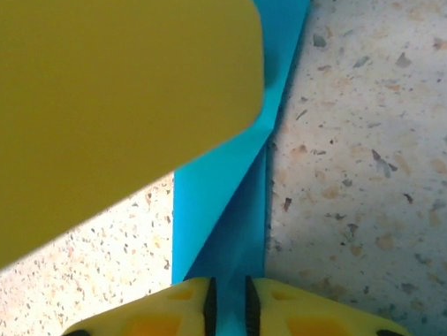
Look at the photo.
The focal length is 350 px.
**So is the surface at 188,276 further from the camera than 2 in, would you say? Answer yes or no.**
yes

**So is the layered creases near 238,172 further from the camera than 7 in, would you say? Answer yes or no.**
no

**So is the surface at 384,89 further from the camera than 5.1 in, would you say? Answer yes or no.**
no

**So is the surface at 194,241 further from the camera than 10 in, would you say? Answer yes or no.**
no

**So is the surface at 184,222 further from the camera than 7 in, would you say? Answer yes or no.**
no

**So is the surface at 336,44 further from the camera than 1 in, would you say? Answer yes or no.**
yes

